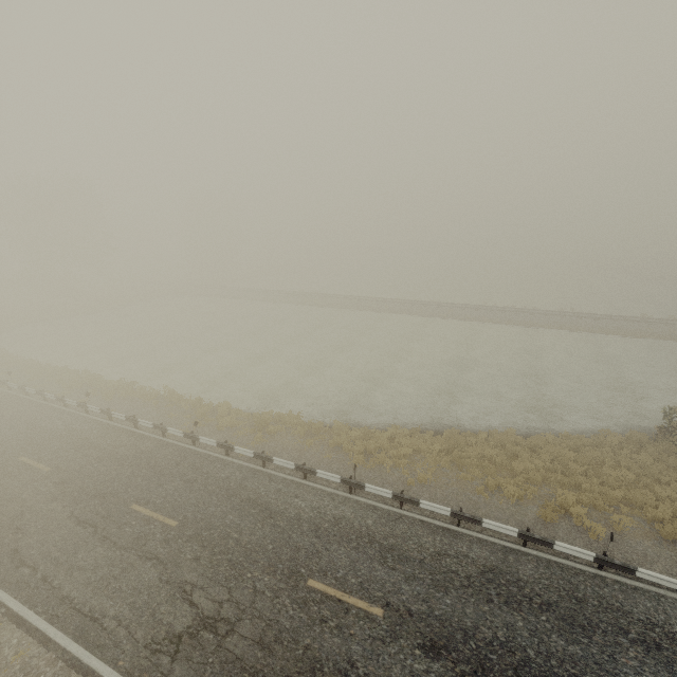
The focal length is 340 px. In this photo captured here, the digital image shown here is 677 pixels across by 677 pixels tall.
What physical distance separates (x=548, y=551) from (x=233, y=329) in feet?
109

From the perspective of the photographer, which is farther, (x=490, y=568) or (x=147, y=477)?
(x=147, y=477)

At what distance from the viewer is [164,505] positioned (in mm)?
12617

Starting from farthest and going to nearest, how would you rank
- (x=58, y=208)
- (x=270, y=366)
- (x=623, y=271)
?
(x=623, y=271) > (x=58, y=208) > (x=270, y=366)

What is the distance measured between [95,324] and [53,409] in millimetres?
23664

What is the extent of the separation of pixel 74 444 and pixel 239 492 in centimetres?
940

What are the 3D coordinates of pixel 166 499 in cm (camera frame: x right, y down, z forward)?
(-653, 613, 1286)

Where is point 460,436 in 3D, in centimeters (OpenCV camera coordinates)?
(584, 468, 1619)

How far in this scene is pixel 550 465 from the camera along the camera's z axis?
1459 cm

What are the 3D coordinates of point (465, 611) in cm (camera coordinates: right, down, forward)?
(338, 725, 898)

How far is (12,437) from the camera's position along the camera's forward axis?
666 inches

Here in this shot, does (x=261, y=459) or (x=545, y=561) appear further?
(x=261, y=459)

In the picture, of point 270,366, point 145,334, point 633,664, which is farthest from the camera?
point 145,334

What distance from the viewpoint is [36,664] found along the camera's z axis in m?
8.28

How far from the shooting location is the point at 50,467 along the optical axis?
14750mm

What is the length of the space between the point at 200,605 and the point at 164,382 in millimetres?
18113

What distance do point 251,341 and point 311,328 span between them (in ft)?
23.3

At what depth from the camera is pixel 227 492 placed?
13.2 metres
